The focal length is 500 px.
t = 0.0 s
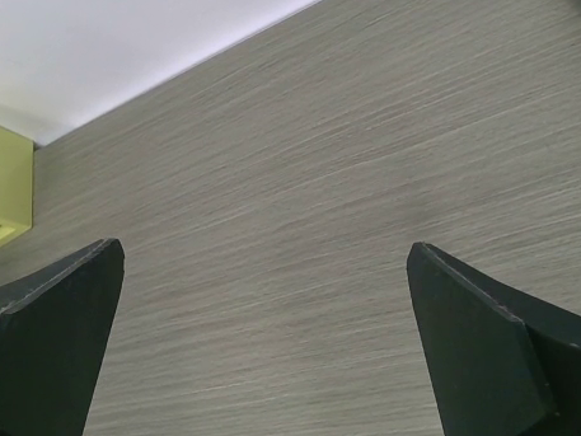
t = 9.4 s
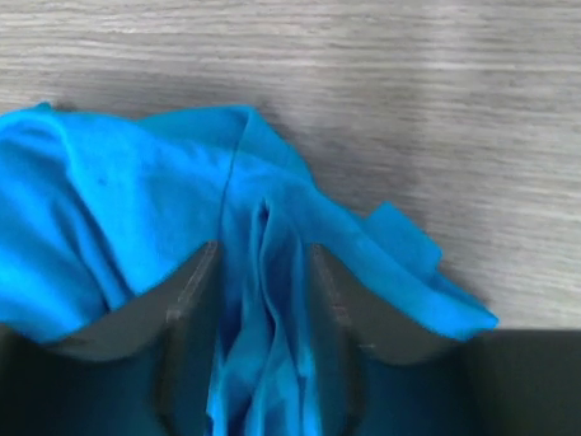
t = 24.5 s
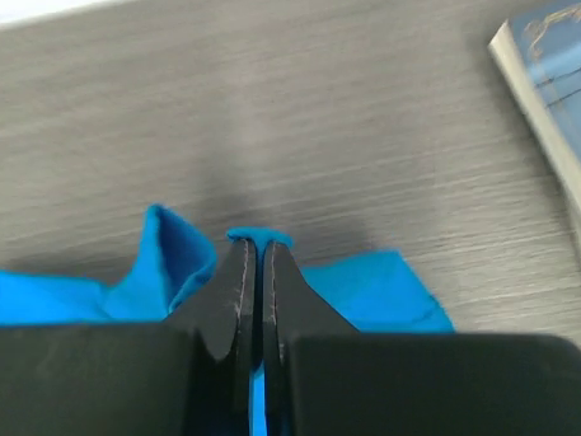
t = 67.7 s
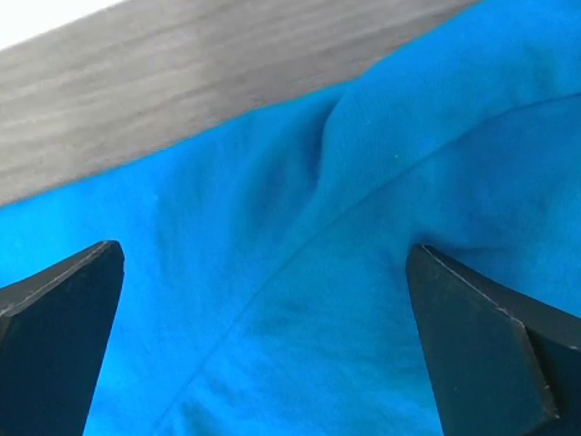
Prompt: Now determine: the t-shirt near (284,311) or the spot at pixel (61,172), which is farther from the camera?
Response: the spot at pixel (61,172)

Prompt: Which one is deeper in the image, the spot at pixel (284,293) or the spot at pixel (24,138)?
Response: the spot at pixel (24,138)

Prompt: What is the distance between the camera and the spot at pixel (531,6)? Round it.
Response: 12 centimetres

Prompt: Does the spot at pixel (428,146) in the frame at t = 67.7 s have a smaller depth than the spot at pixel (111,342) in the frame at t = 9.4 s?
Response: nope

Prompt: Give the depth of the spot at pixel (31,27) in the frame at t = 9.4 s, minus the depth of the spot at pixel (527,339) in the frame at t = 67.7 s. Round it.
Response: 13 centimetres

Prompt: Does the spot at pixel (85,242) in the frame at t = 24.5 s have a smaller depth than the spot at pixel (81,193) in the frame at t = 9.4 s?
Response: nope

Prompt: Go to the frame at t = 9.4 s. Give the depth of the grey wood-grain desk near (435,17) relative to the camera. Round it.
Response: 15 centimetres

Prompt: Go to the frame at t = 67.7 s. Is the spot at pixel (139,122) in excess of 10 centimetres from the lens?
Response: yep

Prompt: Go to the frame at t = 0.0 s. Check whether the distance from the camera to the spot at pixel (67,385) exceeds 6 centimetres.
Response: yep

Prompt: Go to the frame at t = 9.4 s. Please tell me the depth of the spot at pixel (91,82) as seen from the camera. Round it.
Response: 21 centimetres

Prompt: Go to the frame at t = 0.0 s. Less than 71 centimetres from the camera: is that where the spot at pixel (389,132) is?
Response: yep

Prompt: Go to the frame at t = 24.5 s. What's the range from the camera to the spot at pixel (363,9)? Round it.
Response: 31 centimetres

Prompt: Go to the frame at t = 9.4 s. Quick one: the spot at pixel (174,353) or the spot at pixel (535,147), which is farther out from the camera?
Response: the spot at pixel (535,147)

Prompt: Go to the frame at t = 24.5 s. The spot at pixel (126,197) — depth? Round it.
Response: 31 centimetres

